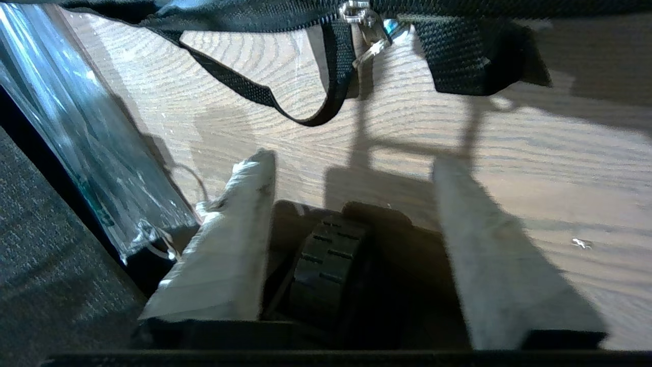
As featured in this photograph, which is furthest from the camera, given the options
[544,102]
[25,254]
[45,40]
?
[25,254]

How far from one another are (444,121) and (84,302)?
2.127ft

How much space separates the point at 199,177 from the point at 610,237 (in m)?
0.50

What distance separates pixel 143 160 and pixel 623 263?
612 millimetres

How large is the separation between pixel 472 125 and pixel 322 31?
0.492ft

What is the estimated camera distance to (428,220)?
36.5cm

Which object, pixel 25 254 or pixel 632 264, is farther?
pixel 25 254

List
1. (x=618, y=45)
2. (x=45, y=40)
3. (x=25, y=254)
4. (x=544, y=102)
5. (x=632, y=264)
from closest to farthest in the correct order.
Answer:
(x=618, y=45), (x=544, y=102), (x=632, y=264), (x=45, y=40), (x=25, y=254)

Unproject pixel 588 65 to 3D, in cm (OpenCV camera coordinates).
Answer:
(17.6, -8.1, 22.0)

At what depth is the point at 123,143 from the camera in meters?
0.49

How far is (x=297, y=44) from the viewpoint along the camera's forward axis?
0.30 metres

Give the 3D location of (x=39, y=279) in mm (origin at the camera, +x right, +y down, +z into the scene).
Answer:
(-449, 146, 504)

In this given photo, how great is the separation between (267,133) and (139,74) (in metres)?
0.19

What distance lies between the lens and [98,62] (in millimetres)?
441

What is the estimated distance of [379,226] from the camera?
0.40 meters

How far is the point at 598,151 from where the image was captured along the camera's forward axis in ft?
0.82

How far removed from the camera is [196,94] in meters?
0.40

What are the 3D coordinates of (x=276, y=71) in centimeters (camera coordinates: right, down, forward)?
(-5.2, -11.3, 32.8)

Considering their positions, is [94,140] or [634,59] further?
[94,140]

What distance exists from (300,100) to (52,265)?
495 millimetres

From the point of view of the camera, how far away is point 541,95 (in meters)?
0.24

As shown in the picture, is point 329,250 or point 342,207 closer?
point 329,250

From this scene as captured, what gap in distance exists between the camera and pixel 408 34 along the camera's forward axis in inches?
9.92
